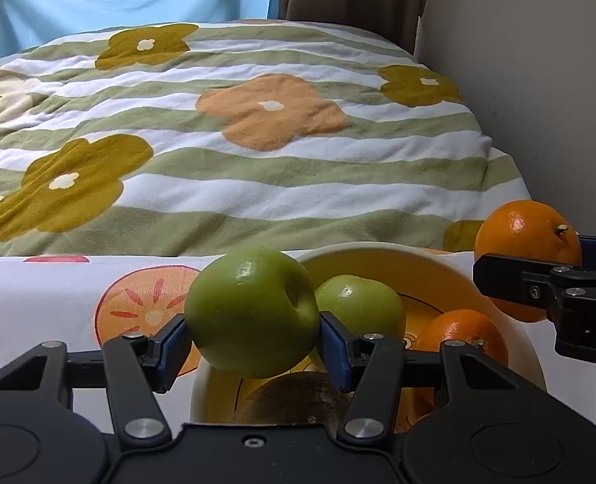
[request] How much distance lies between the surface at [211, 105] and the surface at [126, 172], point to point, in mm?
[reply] About 230 mm
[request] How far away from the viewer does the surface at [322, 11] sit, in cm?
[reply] About 111.2 cm
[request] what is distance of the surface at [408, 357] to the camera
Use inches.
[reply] About 3.9 in
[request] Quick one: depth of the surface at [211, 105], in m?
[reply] About 0.673 m
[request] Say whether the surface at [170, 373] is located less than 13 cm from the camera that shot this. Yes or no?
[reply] Yes
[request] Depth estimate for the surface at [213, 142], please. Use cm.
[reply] About 59.6 cm
